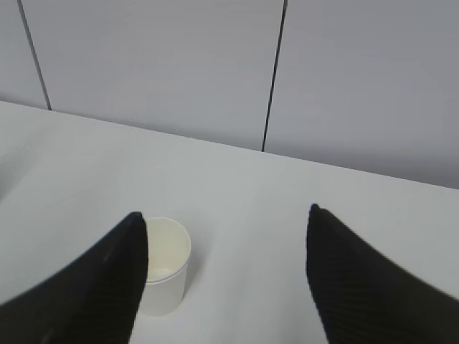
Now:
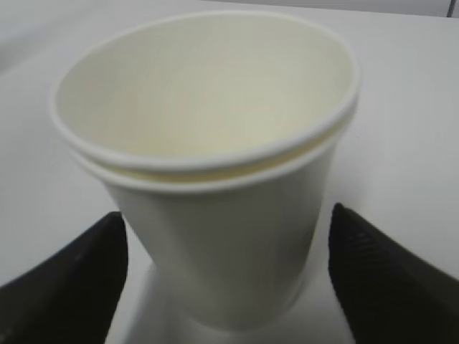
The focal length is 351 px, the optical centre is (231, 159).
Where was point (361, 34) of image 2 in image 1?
[220, 161]
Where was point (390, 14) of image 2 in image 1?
[236, 145]
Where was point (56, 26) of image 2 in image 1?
[29, 144]
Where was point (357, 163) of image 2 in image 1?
[209, 245]
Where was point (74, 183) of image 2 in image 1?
hidden
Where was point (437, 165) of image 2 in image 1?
[239, 244]
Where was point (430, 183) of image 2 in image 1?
[235, 253]
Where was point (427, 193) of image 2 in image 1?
[233, 258]
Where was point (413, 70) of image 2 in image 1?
[240, 189]
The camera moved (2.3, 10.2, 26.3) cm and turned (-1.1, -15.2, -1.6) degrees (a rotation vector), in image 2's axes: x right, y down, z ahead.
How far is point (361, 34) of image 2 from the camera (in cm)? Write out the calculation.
In image 1: (220, 161)
Lens distortion: small
Corrected for the turn = (220, 161) rotated by (1.1, 15.2, 1.6) degrees = (315, 155)
Disparity in y = 155 − 34 = 121 px
Pixels from centre = 155 − 159 = -4 px
Depth = (focal length × move down − pixels from centre × move ahead) ÷ disparity = (351 × 10.2 − (-4) × 26.3) ÷ 121 = (3580.2 − (-105.2)) ÷ 121 = 3685.4 ÷ 121 = 30.5 cm
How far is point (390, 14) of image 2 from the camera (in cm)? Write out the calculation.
In image 1: (236, 145)
Lens distortion: small
Corrected for the turn = (236, 145) rotated by (1.1, 15.2, 1.6) degrees = (332, 139)
Disparity in y = 139 − 14 = 125 px
Pixels from centre = 139 − 159 = -20 px
Depth = (focal length × move down − pixels from centre × move ahead) ÷ disparity = (351 × 10.2 − (-20) × 26.3) ÷ 125 = (3580.2 − (-526)) ÷ 125 = 4106.2 ÷ 125 = 32.8 cm
